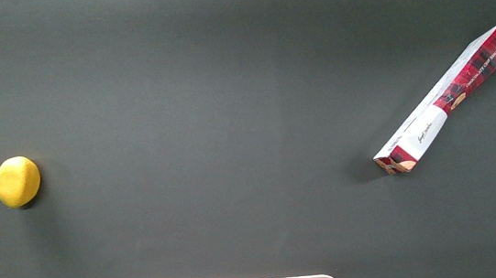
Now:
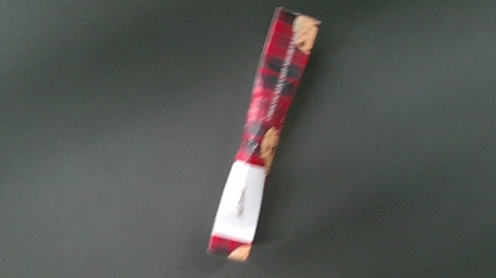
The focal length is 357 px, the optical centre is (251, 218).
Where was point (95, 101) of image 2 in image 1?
[328, 38]
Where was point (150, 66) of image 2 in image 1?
[377, 28]
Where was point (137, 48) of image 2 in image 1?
[373, 12]
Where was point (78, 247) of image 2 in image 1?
[271, 136]
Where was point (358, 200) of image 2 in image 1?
[484, 179]
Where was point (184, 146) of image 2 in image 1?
[378, 92]
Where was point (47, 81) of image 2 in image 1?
[301, 12]
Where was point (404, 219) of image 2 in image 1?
out of view
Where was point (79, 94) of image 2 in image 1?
[319, 29]
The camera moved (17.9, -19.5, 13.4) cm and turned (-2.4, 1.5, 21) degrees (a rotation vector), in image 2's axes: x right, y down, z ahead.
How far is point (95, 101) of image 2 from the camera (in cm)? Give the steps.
Match in image 1: (328, 38)
Lens distortion: small
Corrected for the turn = (328, 38) rotated by (2.4, -1.5, -21) degrees = (247, 5)
Disparity in x = 247 - 95 = 152 px
Pixels from centre = 247 - 251 = -4 px
Depth = (focal length * move right - pixels from centre * move ahead) / disparity = (357 * 17.9 - (-4) * 13.4) / 152 = (6390.3 - (-53.6)) / 152 = 6443.9 / 152 = 42.4 cm
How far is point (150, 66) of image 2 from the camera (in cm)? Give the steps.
Match in image 1: (377, 28)
Lens distortion: small
Corrected for the turn = (377, 28) rotated by (2.4, -1.5, -21) degrees = (290, -22)
Disparity in x = 290 - 150 = 140 px
Pixels from centre = 290 - 251 = 39 px
Depth = (focal length * move right - pixels from centre * move ahead) / disparity = (357 * 17.9 - 39 * 13.4) / 140 = (6390.3 - 522.6) / 140 = 5867.7 / 140 = 41.9 cm
